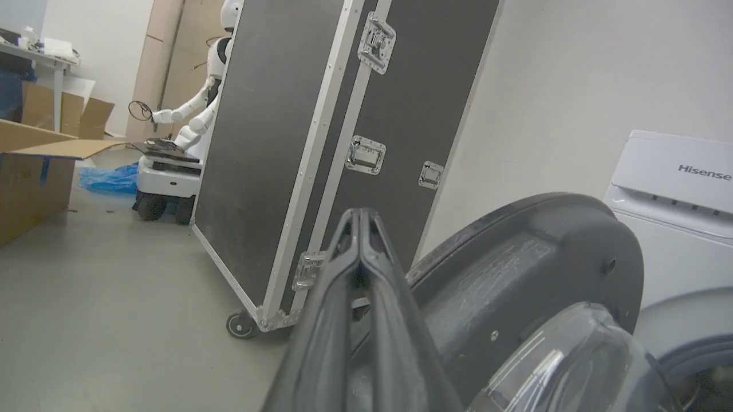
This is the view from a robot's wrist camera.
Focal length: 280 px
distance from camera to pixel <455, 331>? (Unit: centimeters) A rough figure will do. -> Approx. 16 cm
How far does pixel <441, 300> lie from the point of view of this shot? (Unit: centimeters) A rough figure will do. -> Approx. 17 cm
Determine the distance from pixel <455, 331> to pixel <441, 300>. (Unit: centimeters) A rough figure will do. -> Approx. 2 cm
